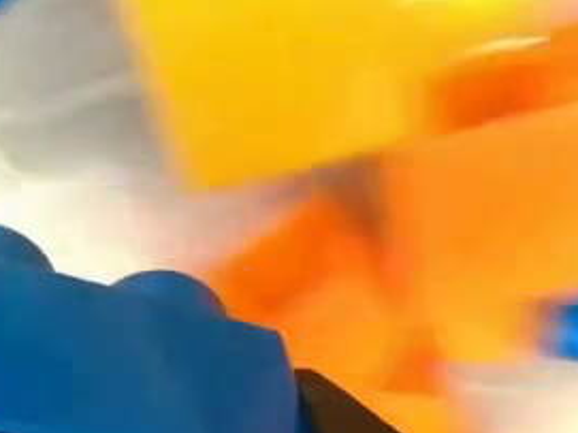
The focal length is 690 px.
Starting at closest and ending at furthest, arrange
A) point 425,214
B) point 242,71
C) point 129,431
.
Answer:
point 129,431, point 242,71, point 425,214

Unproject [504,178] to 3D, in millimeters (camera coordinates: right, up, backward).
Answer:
(35, 6, -122)

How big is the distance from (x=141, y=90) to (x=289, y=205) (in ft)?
0.14

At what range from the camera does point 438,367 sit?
0.15 m

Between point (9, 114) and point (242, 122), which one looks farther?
point (9, 114)

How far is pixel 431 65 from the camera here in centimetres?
10.9

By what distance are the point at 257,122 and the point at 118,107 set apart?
0.04m

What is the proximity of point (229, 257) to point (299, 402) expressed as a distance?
2.87 inches

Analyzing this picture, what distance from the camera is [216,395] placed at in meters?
0.08

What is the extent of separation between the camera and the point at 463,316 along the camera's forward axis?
0.14 meters

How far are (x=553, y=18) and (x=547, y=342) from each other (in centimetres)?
6.3

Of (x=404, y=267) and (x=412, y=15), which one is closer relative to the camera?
(x=412, y=15)

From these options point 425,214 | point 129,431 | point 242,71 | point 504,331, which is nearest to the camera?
point 129,431

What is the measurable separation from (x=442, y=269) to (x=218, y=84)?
5.5cm

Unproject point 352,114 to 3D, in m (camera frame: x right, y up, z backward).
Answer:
(0.009, 0.015, -0.109)

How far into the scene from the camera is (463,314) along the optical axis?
138 mm

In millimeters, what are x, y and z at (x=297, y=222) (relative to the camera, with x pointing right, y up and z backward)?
(1, -2, -149)

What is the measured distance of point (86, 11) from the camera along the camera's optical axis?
0.421 feet

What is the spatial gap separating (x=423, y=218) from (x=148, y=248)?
64mm

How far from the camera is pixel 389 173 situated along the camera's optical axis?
0.390 feet

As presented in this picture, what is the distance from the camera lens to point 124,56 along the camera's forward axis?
134 mm

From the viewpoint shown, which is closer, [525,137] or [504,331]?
[525,137]

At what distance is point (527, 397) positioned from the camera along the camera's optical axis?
198 mm
